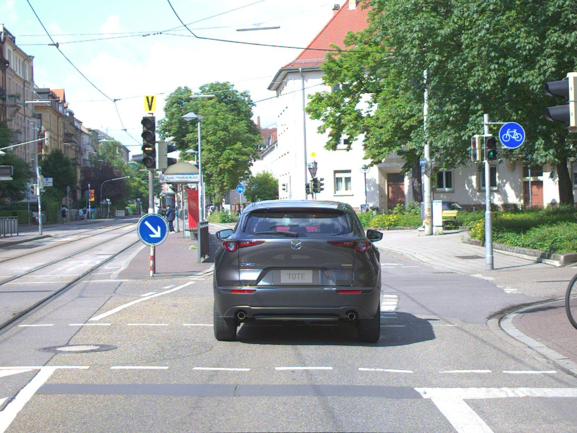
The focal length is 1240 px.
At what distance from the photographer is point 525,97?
33.5m

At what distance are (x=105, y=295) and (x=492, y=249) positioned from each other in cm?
1668

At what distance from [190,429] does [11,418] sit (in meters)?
1.31

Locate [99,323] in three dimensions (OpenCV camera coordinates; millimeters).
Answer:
(-2328, 1309, 15227)

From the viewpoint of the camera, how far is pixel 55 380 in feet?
34.0

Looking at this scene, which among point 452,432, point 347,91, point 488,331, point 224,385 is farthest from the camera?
point 347,91

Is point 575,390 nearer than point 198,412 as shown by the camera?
No

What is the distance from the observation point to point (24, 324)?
1548 centimetres

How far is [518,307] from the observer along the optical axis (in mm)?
18181

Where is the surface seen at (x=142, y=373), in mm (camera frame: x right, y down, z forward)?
(-1273, 1360, 10806)

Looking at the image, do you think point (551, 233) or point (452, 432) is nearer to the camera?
point (452, 432)

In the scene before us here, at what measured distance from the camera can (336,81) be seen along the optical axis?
240 feet

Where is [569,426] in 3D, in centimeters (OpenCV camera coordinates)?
(194, 144, 849)

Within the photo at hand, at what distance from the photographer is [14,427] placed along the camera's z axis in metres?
8.23

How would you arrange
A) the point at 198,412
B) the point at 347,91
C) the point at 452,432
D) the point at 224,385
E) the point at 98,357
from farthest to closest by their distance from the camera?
the point at 347,91 → the point at 98,357 → the point at 224,385 → the point at 198,412 → the point at 452,432

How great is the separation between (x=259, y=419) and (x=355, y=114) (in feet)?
213

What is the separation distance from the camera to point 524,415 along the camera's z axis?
8.95 metres

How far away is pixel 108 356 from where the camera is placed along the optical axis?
468 inches

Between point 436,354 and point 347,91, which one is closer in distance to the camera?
point 436,354

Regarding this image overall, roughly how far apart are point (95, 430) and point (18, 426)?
52cm

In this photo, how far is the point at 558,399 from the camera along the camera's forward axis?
963 centimetres

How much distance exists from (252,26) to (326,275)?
118 feet

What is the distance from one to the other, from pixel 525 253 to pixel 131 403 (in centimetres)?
2424
